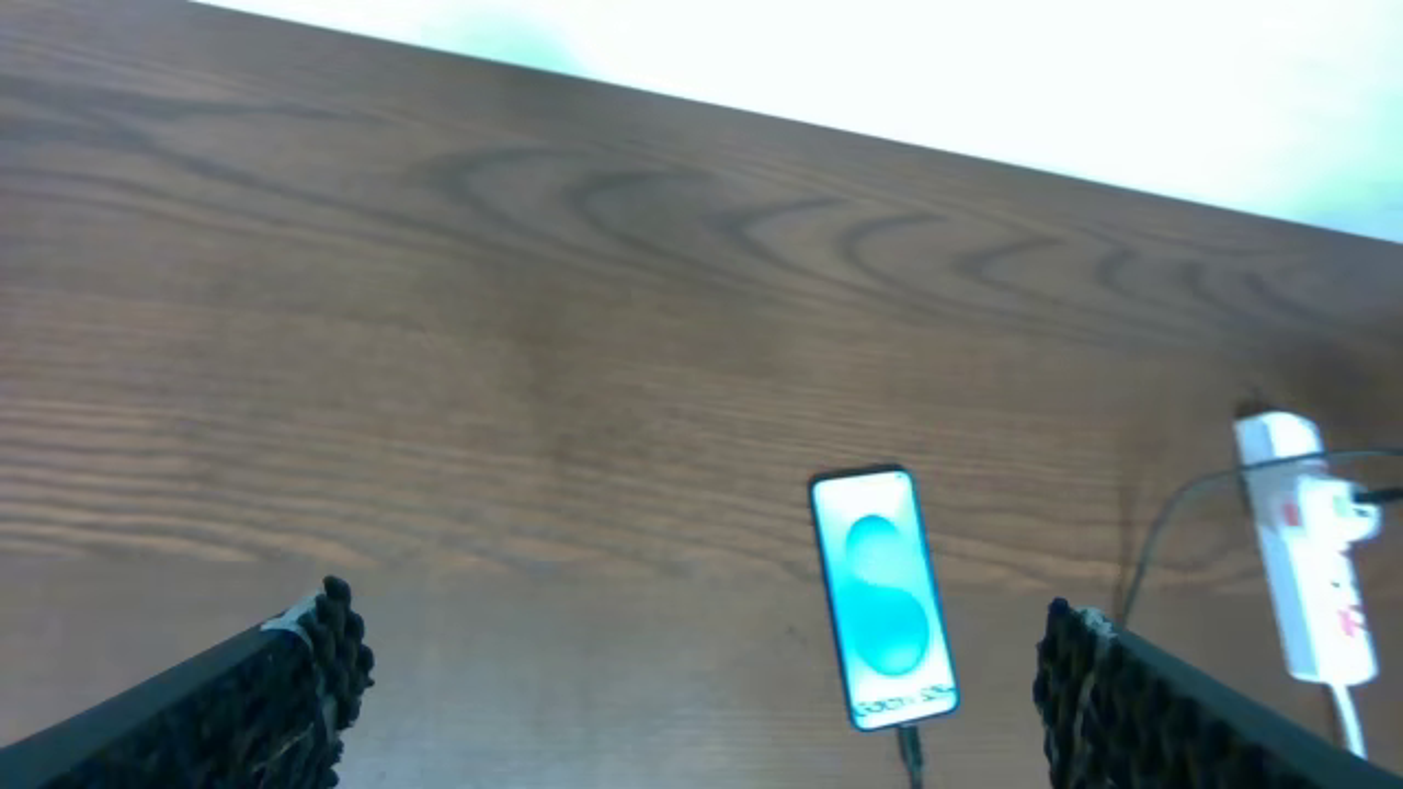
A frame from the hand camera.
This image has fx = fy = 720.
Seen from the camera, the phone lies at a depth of 47 cm.
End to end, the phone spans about 16 cm.
